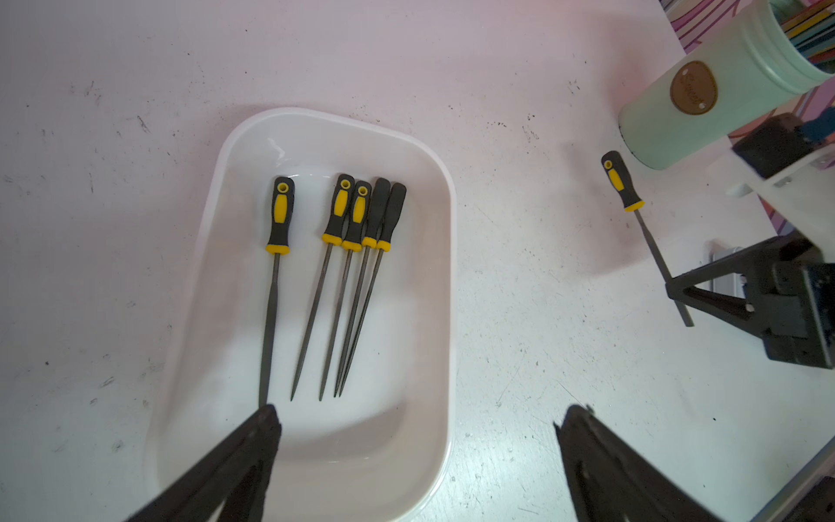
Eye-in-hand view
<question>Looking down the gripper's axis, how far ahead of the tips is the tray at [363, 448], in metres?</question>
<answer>Around 0.077 m.</answer>
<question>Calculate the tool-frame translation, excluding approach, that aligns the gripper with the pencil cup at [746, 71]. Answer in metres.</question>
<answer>Right 0.333 m; up 0.112 m.</answer>
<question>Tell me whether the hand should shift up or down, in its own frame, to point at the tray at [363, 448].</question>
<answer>Down.</answer>
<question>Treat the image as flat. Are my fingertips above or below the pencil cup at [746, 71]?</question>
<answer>Below.</answer>
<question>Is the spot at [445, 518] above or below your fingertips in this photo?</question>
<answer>Below.</answer>
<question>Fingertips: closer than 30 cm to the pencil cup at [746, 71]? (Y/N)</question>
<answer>N.</answer>
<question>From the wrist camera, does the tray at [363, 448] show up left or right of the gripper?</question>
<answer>Left.</answer>
